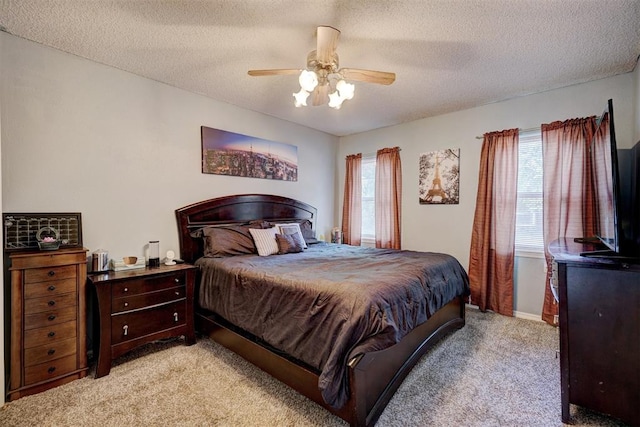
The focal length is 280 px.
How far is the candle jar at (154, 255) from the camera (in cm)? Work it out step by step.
Edge pixels: (153, 240), (153, 267)
True span ~ 27.2 cm
Span in pixels = 267 - 240 = 27 px
Depth = focal length * true span / span in pixels = 280 * 27.2 / 27 = 282.1 cm
